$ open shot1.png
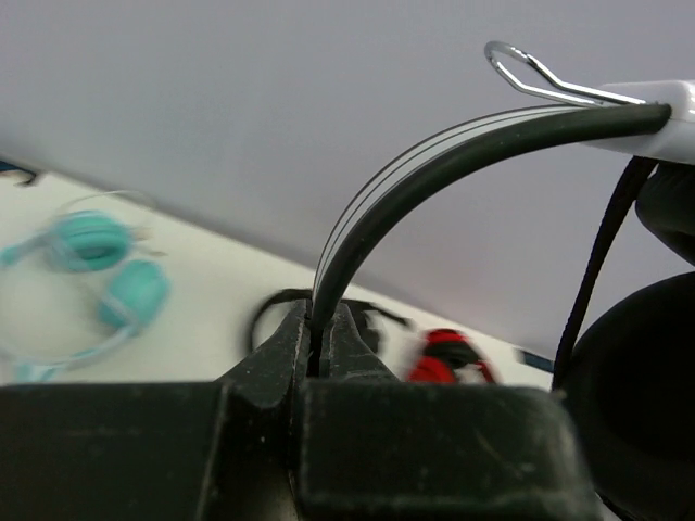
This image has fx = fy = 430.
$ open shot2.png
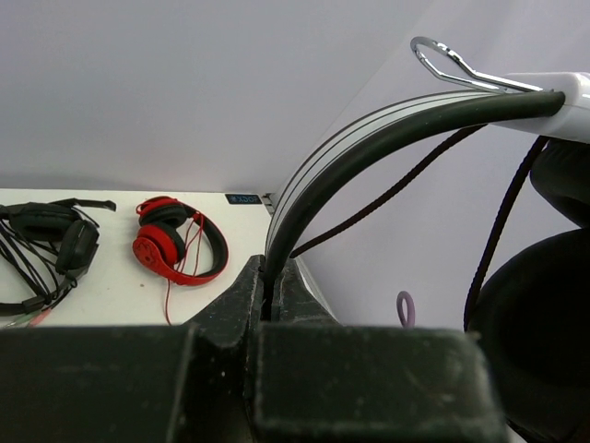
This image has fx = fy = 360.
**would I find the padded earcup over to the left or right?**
right

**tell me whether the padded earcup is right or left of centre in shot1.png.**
left

